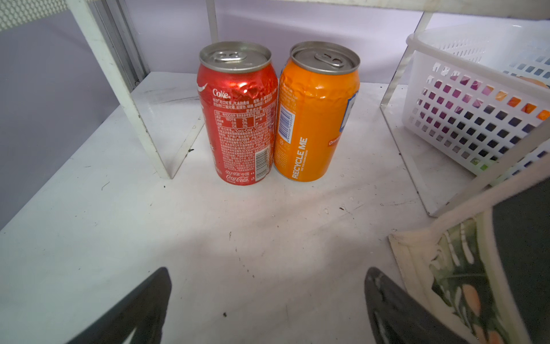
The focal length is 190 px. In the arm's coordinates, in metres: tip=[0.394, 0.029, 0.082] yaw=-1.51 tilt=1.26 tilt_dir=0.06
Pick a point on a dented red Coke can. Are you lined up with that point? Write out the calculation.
Dented red Coke can: at (237, 119)
Where the gripper would land, going straight down: (266, 314)
Gap right in the picture ≈ -0.023 m
Gap up in the picture ≈ 0.099 m
Picture right, in the arm's axes = (cos(yaw), sin(yaw)) = (cos(-1.51), sin(-1.51)) = (0.061, -0.998)
Picture up, in the arm's axes = (-sin(yaw), cos(yaw)) = (0.998, 0.061)
Move = gap right · picture right + gap up · picture up = -0.023 · (0.061, -0.998) + 0.099 · (0.998, 0.061) = (0.097, 0.029) m
Target = tip + move = (0.394, 0.029) + (0.097, 0.029) = (0.491, 0.058) m
Distance to move = √(0.097² + 0.029²) = 0.101 m
Lined up (within 0.02 m)? 0.101 ≥ 0.02, so no
